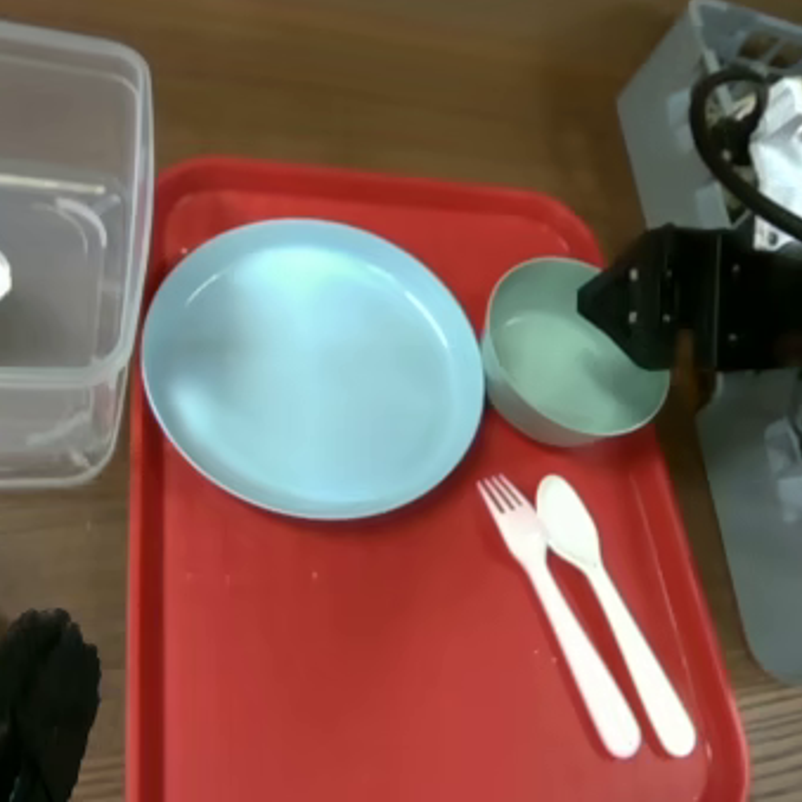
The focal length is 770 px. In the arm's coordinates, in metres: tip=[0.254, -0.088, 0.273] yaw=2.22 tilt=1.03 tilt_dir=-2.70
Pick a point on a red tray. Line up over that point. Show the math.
Red tray: pixel (348, 670)
Going straight down, the gripper lands at: (237, 775)
Offset right in the picture ≈ 0.045 m
Offset up in the picture ≈ 0.046 m
Picture right, in the arm's axes = (cos(yaw), sin(yaw)) = (cos(2.22), sin(2.22)) = (-0.605, 0.797)
Picture up, in the arm's axes = (-sin(yaw), cos(yaw)) = (-0.797, -0.605)
Move = offset right * picture right + offset up * picture up = 0.045 * (-0.605, 0.797) + 0.046 * (-0.797, -0.605) = (-0.064, 0.008) m
Target = tip + move = (0.254, -0.088) + (-0.064, 0.008) = (0.190, -0.080) m
Distance to move = sqrt((-0.064)^2 + 0.008^2) = 0.064 m
Already lined up (within 0.02 m)? 0.064 >= 0.02, so no
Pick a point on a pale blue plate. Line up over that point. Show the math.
Pale blue plate: pixel (311, 363)
Going straight down, the gripper lands at: (237, 775)
Offset right in the picture ≈ 0.009 m
Offset up in the picture ≈ 0.208 m
Picture right, in the arm's axes = (cos(yaw), sin(yaw)) = (cos(2.22), sin(2.22)) = (-0.605, 0.797)
Picture up, in the arm's axes = (-sin(yaw), cos(yaw)) = (-0.797, -0.605)
Move = offset right * picture right + offset up * picture up = 0.009 * (-0.605, 0.797) + 0.208 * (-0.797, -0.605) = (-0.171, -0.119) m
Target = tip + move = (0.254, -0.088) + (-0.171, -0.119) = (0.083, -0.207) m
Distance to move = sqrt((-0.171)^2 + (-0.119)^2) = 0.208 m
Already lined up (within 0.02 m)? 0.208 >= 0.02, so no
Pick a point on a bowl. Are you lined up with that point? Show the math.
Bowl: pixel (573, 396)
Going straight down, the gripper lands at: (237, 775)
Offset right in the picture ≈ 0.172 m
Offset up in the picture ≈ 0.217 m
Picture right, in the arm's axes = (cos(yaw), sin(yaw)) = (cos(2.22), sin(2.22)) = (-0.605, 0.797)
Picture up, in the arm's axes = (-sin(yaw), cos(yaw)) = (-0.797, -0.605)
Move = offset right * picture right + offset up * picture up = 0.172 * (-0.605, 0.797) + 0.217 * (-0.797, -0.605) = (-0.277, 0.006) m
Target = tip + move = (0.254, -0.088) + (-0.277, 0.006) = (-0.023, -0.082) m
Distance to move = sqrt((-0.277)^2 + 0.006^2) = 0.277 m
Lined up (within 0.02 m)? 0.277 >= 0.02, so no
